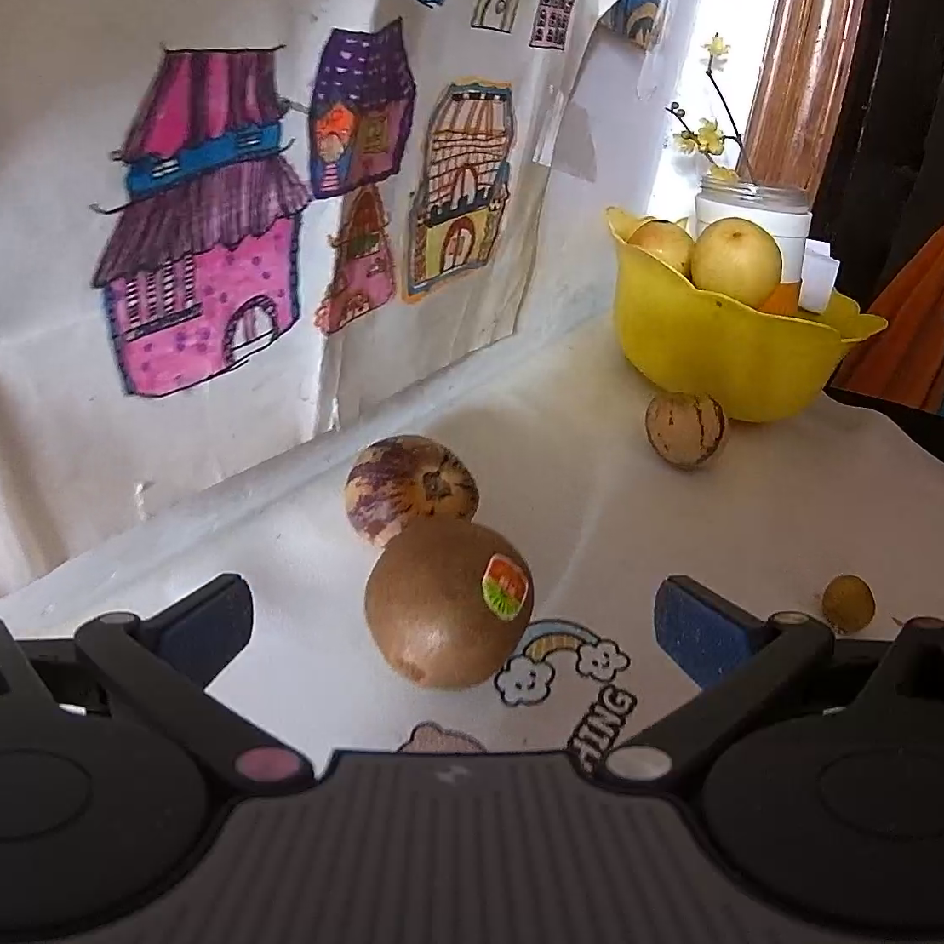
Does the brown kiwi fit in 7.5 centimetres of space side to side?
Answer:
yep
I need the actual distance from the brown kiwi at x=436, y=626 to the dark framed painting at x=937, y=212, not the on-screen one. (Unit: cm) Use a full sentence.
Answer:
The Euclidean distance from the brown kiwi at x=436, y=626 to the dark framed painting at x=937, y=212 measures 84 centimetres.
